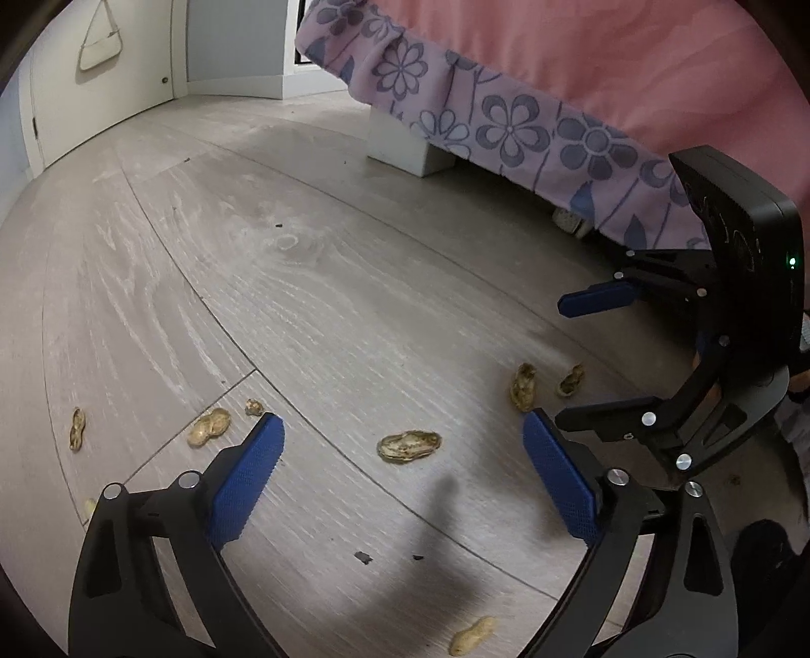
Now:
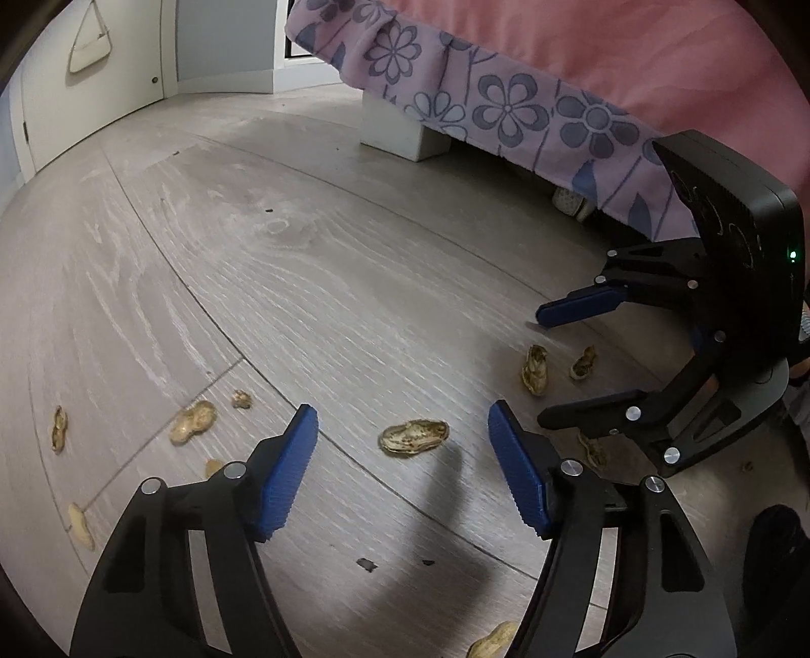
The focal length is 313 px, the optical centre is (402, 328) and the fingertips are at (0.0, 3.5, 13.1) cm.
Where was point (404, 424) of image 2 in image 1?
[400, 433]
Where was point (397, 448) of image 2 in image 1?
[393, 455]
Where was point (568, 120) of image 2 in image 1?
[568, 142]
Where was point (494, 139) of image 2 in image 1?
[496, 159]
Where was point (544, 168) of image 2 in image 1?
[544, 188]
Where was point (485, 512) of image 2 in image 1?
[470, 515]
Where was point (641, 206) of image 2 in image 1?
[637, 227]
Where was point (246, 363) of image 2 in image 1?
[258, 374]
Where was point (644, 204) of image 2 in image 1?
[640, 225]
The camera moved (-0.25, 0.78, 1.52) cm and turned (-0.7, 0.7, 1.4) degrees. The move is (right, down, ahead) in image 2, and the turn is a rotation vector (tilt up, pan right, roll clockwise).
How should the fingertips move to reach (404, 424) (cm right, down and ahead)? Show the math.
Same point in image 1: (400, 433)
Lens distortion: small
Corrected for the turn = (400, 433) rotated by (0.7, -0.7, -1.4) degrees = (399, 429)
Shift in x = 399 - 404 = -5 px, too small to triangulate
Depth ≈ 13.6 cm
Right of the camera = (x - centre x) · depth / focal length = (404 - 402) · 13.6 / 313 = 0.1 cm
Down from the camera = (y - centre y) · depth / focal length = (424 - 328) · 13.6 / 313 = 4.2 cm
Offset = (right, down, depth) - fingertips = (0.1, 4.2, 13.6) - (0.0, 3.5, 13.1) = (0.1, 0.7, 0.5) cm
Between the fingers? yes
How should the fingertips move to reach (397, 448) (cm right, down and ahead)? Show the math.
Same point in image 1: (393, 455)
Lens distortion: small
Corrected for the turn = (393, 455) rotated by (0.7, -0.7, -1.4) degrees = (392, 451)
Shift in x = 392 - 397 = -5 px, too small to triangulate
Depth ≈ 12.8 cm
Right of the camera ≈ -0.2 cm
Down from the camera ≈ 5.2 cm
Offset = (right, down, depth) - fingertips = (-0.2, 5.2, 12.8) - (0.0, 3.5, 13.1) = (-0.2, 1.7, -0.3) cm
Between the fingers? maybe
